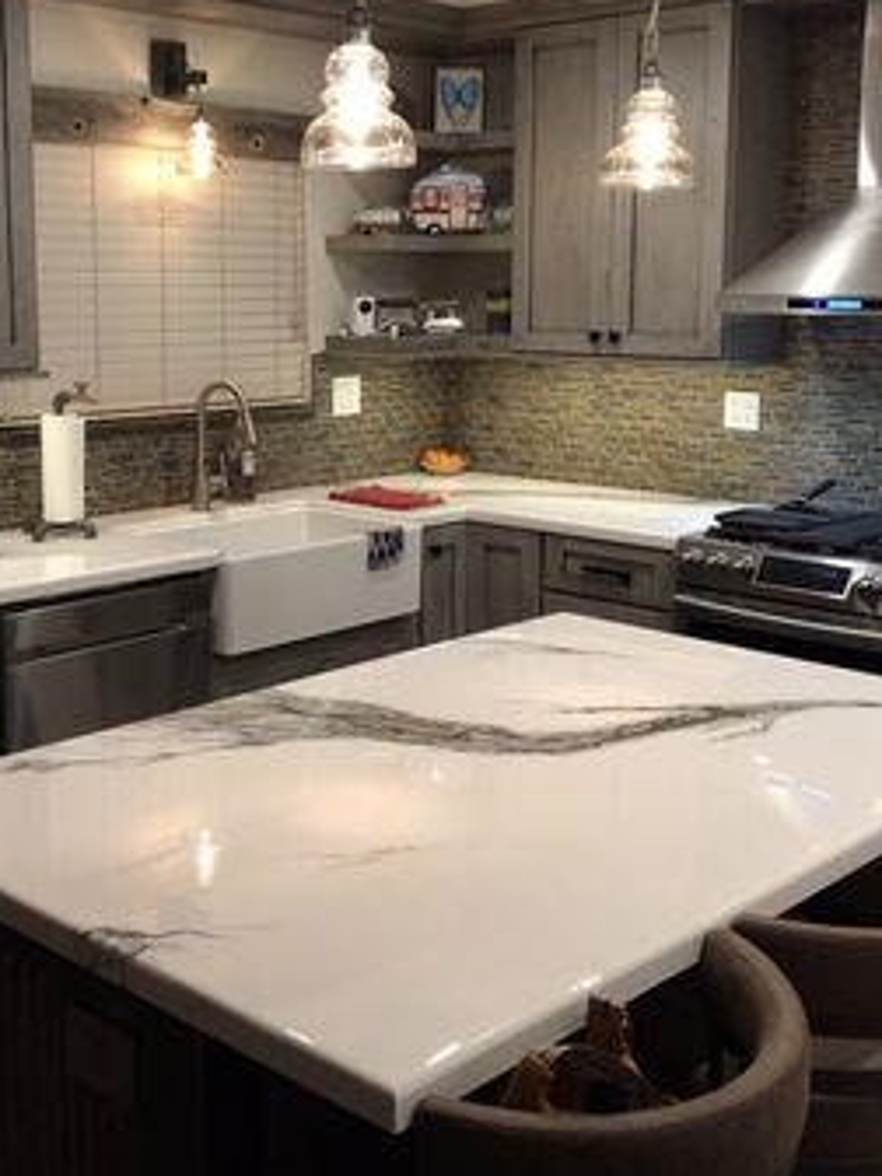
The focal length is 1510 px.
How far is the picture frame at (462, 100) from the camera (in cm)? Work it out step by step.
Edges: (459, 65), (459, 135)
Actual size ≈ 22.6 cm
Size in pixels = 135 - 65 = 70 px
Depth = focal length * actual size / size in pixels = 1510 * 22.6 / 70 = 487.5 cm
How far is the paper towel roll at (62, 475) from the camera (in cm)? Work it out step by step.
Edges: (61, 414), (64, 524)
Actual size ≈ 28.6 cm
Size in pixels = sqrt((64 - 61)^2 + (524 - 414)^2) = 110 px
Depth = focal length * actual size / size in pixels = 1510 * 28.6 / 110 = 392.6 cm
